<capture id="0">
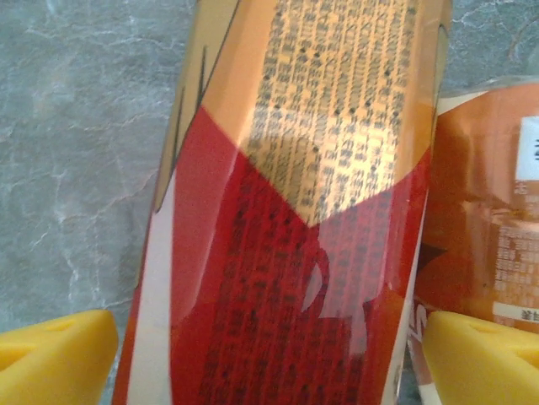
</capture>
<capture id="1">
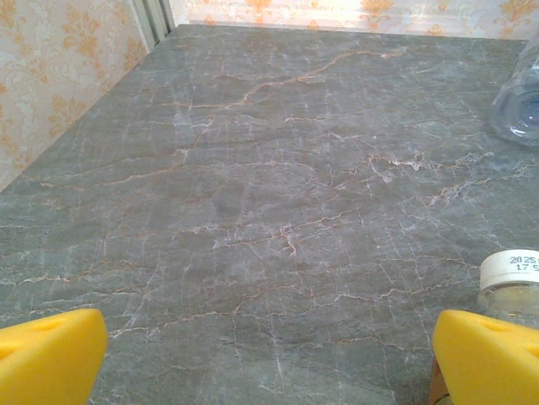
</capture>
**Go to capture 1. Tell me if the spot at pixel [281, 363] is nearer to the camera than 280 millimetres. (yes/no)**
yes

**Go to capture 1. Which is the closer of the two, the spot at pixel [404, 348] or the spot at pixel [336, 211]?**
the spot at pixel [404, 348]

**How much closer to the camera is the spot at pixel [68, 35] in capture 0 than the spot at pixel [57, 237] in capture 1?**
98 millimetres

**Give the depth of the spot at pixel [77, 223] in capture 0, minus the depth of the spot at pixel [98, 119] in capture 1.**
-183 millimetres

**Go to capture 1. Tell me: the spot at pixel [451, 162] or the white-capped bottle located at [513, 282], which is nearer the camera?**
the white-capped bottle located at [513, 282]

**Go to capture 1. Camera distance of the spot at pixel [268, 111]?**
291 millimetres

